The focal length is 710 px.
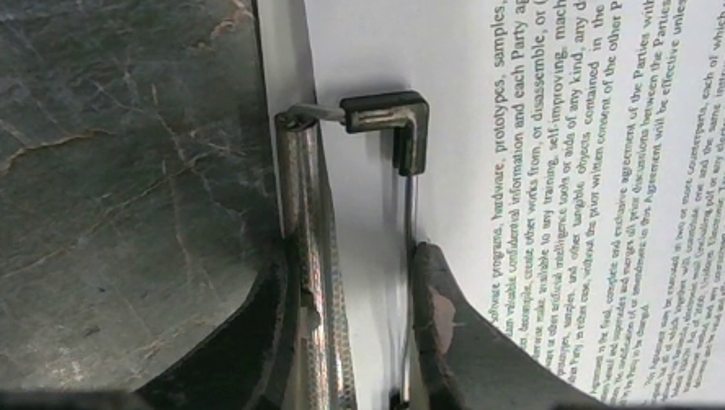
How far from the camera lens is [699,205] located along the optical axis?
0.187 m

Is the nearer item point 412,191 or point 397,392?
point 397,392

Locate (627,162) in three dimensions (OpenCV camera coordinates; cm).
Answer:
(6.4, -1.0, 16.9)

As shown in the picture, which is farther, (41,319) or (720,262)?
(720,262)

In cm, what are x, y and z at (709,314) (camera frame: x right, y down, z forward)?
(10.6, 3.3, 21.6)

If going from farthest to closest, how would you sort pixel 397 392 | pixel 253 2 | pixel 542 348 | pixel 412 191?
pixel 542 348
pixel 412 191
pixel 253 2
pixel 397 392

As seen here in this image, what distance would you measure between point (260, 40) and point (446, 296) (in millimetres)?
55

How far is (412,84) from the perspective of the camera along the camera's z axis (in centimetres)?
13.6

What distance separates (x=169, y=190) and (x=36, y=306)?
0.111 feet

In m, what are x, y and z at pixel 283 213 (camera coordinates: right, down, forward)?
(-0.016, 0.001, 0.145)

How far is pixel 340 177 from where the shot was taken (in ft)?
0.465

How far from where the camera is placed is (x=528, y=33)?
0.459 ft

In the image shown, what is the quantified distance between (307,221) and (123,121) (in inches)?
1.62

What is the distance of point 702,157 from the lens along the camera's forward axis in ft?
0.581

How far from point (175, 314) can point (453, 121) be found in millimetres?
70

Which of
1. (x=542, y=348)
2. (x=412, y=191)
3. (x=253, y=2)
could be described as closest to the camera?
(x=253, y=2)

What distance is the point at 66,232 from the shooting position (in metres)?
0.129

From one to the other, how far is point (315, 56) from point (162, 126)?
0.030 meters

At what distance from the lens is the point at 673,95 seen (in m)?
0.163

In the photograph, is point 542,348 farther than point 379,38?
Yes

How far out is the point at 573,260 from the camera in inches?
7.14

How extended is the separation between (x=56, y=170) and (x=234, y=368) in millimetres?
60

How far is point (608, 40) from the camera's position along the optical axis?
5.83 inches
